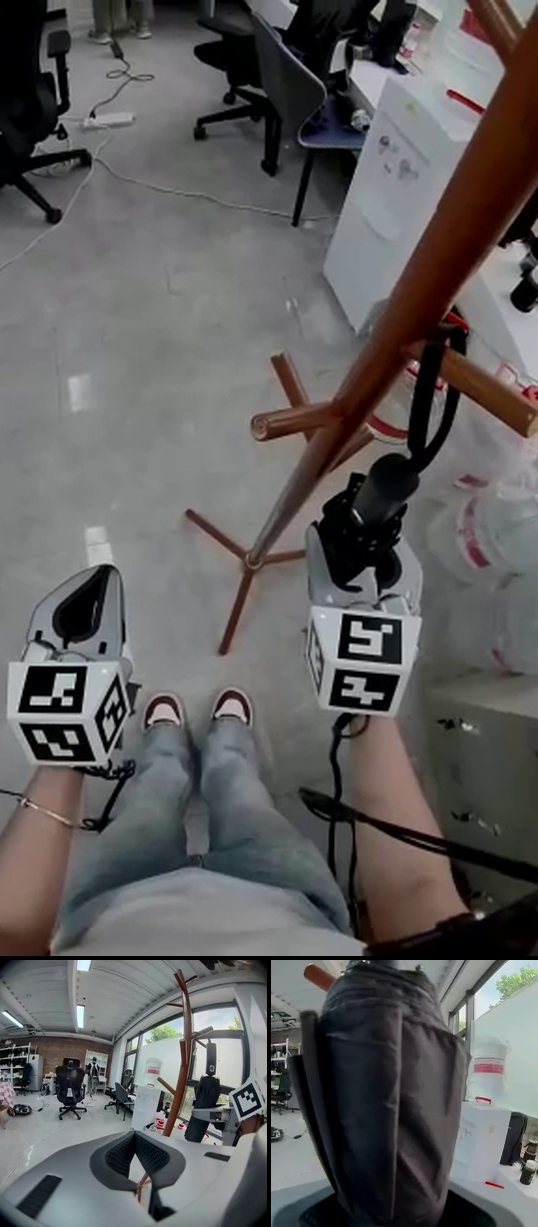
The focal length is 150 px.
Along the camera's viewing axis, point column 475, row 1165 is 0.88 meters out.
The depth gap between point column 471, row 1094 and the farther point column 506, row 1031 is 0.38 meters.
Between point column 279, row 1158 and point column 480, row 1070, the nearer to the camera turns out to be point column 480, row 1070.
